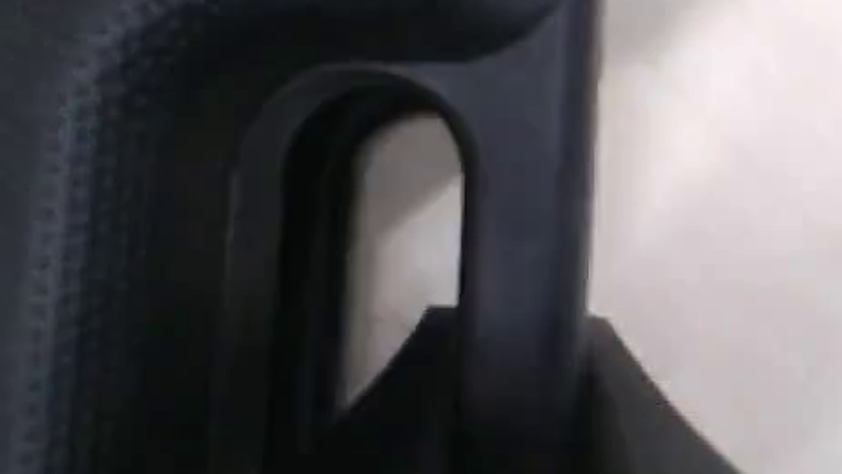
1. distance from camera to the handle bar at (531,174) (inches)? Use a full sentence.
The picture puts the handle bar at (531,174) at a depth of 3.8in.
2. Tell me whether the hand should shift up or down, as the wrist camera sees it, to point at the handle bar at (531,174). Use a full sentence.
In this camera frame, the fingers aim at the handle bar at (531,174) once they move up.
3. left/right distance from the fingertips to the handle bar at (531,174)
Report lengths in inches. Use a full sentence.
Centering the tool tip on the handle bar at (531,174) calls for a sideways translation of 0.1in right.
